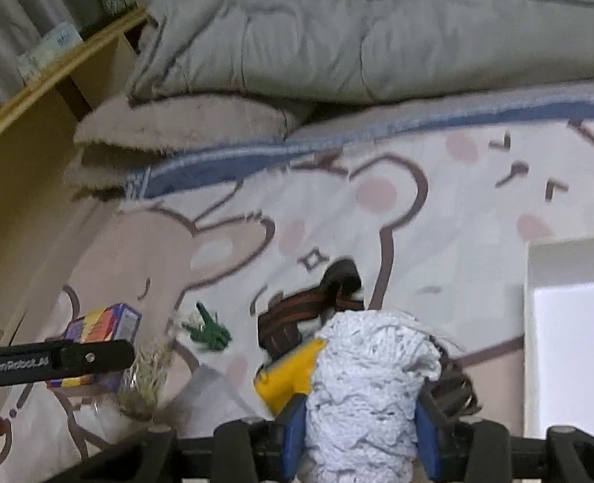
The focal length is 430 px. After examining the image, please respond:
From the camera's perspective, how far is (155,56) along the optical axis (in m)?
0.632

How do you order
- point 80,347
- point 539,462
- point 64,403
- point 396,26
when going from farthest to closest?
point 396,26 → point 64,403 → point 80,347 → point 539,462

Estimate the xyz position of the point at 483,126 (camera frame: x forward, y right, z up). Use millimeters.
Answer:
(426, 199, 132)

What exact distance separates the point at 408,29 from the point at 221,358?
531mm

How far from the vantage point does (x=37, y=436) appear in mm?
407

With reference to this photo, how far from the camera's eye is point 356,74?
24.29 inches

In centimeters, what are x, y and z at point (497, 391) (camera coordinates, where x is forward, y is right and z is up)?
(25.1, 13.4, -10.0)

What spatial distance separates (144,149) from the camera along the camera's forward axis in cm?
69.4

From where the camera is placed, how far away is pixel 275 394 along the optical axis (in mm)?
297

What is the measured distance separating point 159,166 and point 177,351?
382 millimetres

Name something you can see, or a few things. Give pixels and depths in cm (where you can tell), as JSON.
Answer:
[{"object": "blue band", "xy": [405, 126]}, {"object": "wooden shelf", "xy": [12, 112]}, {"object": "small pale box", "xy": [49, 51], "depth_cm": 86.5}]

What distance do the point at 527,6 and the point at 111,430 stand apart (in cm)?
76.5

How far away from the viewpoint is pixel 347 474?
11.3cm

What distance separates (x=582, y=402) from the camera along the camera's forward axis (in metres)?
0.213

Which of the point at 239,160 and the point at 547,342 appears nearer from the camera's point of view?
the point at 547,342

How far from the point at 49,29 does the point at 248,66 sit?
0.918m

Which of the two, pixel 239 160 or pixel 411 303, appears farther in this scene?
pixel 239 160

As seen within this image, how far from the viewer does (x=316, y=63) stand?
2.027ft
